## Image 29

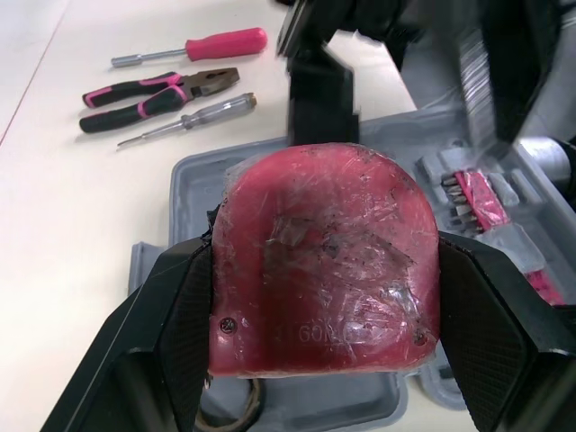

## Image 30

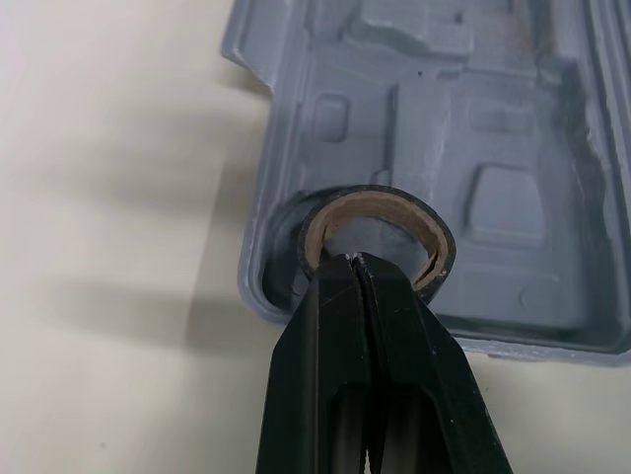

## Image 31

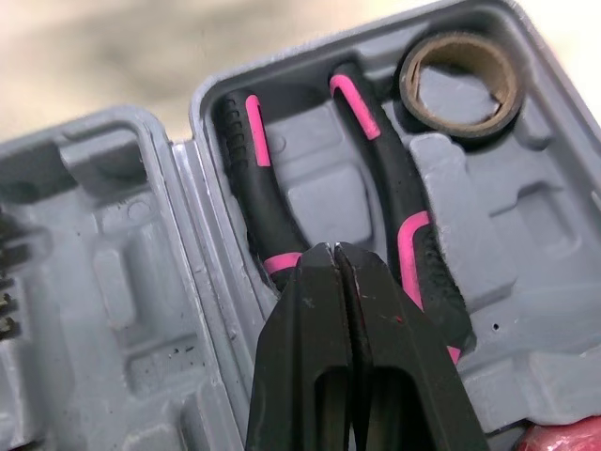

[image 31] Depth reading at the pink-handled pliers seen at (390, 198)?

4.3 inches

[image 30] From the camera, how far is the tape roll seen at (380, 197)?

4.6 inches

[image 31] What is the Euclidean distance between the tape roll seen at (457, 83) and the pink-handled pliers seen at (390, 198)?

1.8 inches

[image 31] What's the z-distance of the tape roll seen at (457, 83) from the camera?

4.7 inches

